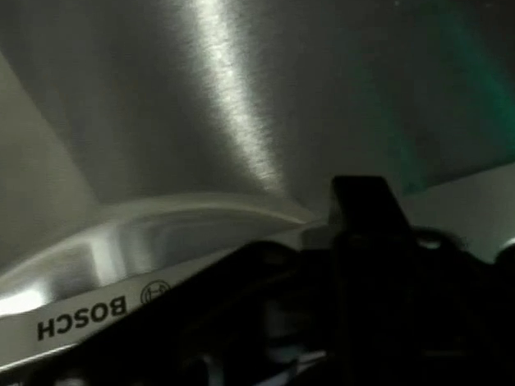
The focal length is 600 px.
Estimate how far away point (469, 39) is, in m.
0.306
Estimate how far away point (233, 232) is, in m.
0.251
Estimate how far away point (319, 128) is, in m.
0.285
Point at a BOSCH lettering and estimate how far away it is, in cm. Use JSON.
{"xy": [73, 323], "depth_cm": 22.0}
